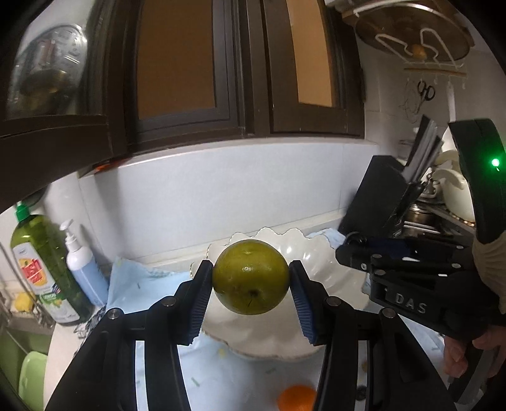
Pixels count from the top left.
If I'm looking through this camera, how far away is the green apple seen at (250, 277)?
9.9 cm
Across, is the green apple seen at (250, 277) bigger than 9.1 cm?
Nope
